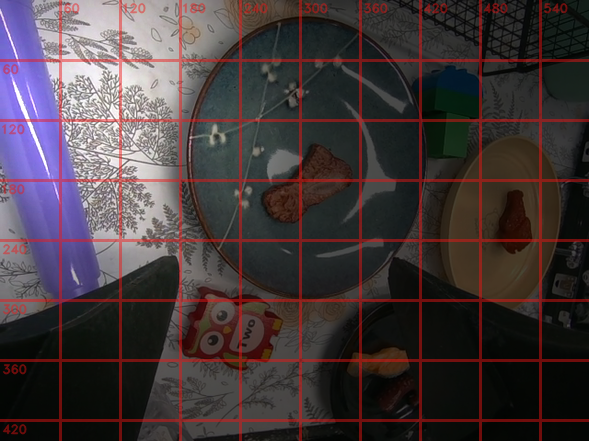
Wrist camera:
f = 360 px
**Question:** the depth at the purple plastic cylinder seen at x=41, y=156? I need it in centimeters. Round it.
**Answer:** 19 cm

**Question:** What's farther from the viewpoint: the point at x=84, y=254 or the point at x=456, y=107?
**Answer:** the point at x=456, y=107

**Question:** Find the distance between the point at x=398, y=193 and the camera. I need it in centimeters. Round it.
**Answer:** 32 cm

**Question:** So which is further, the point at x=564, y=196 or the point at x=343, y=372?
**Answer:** the point at x=564, y=196

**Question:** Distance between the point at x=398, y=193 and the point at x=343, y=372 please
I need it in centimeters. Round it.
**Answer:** 17 cm

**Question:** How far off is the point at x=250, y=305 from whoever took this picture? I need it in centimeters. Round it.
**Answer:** 27 cm

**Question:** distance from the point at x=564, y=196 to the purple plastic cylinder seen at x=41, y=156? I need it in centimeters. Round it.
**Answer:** 59 cm

